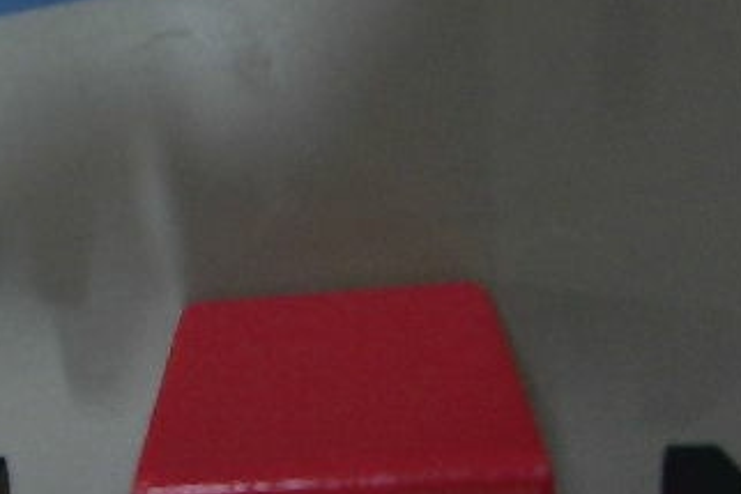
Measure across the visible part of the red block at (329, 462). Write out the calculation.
Actual size ≈ 4.8 cm
Opposite edges: (141, 462), (546, 462)
Apparent size = 546 - 141 = 405 px
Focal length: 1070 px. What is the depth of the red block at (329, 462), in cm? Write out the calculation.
Distance from the camera = focal length * actual size / apparent size = 1070 * 4.8 / 405 = 12.7 cm
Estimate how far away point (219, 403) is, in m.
0.142
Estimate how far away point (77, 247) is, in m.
0.170
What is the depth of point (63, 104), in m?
0.164
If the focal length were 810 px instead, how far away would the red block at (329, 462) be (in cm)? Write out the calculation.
Distance from the camera = focal length * actual size / apparent size = 810 * 4.8 / 405 = 9.6 cm
